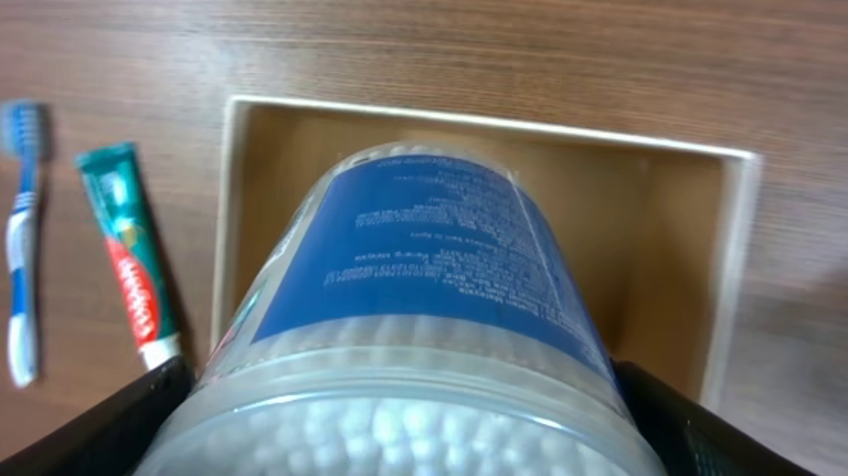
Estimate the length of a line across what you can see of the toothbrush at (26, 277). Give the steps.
True span ≈ 18.5 cm
Edges: (18, 99), (32, 380)
Span in pixels = √((32 - 18)² + (380 - 99)²) = 281 px
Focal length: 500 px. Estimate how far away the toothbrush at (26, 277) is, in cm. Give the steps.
Depth = focal length × true span / span in pixels = 500 × 18.5 / 281 = 32.9 cm
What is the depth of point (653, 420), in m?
0.07
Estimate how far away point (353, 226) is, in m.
0.09
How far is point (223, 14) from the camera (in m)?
0.29
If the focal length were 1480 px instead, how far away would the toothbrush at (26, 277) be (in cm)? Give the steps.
Depth = focal length × true span / span in pixels = 1480 × 18.5 / 281 = 97.4 cm
